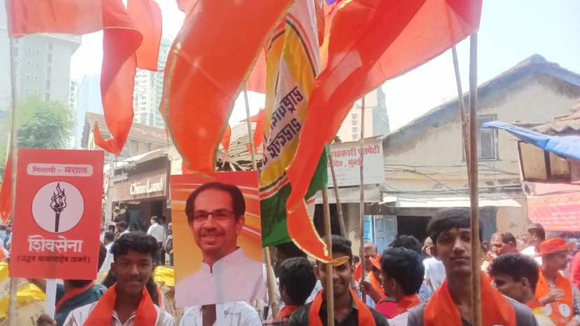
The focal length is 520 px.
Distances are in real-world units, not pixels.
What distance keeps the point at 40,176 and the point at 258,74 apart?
1.93m

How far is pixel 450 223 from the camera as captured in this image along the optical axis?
223 cm

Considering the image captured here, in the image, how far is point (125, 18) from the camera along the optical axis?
2.88 meters

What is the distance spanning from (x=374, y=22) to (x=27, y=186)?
179 centimetres

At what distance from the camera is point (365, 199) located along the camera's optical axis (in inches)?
482

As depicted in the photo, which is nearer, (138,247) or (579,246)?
(138,247)

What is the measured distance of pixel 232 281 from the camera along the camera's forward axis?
2314 mm

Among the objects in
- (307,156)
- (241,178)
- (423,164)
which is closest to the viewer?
(307,156)

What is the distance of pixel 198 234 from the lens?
2307 millimetres

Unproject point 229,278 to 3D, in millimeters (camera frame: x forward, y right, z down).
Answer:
(2316, -270, 518)

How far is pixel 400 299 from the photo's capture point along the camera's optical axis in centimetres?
329

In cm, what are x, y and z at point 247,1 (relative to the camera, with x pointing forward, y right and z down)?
(239, -19, -75)

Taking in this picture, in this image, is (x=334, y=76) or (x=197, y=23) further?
(x=197, y=23)

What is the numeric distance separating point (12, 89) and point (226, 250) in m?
1.35

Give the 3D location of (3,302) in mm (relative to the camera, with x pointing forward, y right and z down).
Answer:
(3291, -1817, 887)

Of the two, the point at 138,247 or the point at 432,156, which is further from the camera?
the point at 432,156

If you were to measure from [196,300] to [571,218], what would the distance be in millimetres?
6982

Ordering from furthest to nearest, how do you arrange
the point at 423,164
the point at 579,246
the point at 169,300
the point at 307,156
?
the point at 423,164, the point at 579,246, the point at 169,300, the point at 307,156

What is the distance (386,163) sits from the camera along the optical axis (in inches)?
517

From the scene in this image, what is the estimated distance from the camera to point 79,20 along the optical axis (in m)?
2.90

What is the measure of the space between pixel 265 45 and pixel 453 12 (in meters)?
0.92

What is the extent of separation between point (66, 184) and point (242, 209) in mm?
911

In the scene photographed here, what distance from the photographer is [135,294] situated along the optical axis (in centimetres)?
255
